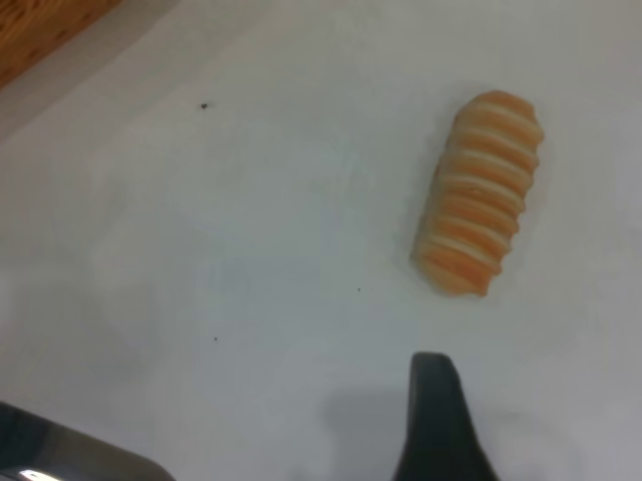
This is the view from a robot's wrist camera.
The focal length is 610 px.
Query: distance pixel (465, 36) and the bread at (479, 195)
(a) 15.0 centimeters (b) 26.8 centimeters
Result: a
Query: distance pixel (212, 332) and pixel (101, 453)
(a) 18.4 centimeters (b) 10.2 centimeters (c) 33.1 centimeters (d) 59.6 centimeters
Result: b
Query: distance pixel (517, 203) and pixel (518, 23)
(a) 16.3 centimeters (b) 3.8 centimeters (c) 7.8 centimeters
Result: a
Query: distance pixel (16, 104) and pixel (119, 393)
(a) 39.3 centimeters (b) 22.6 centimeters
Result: b
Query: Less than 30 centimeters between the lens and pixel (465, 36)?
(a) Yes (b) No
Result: b
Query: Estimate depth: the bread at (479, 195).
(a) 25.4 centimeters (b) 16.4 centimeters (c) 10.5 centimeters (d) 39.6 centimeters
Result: d
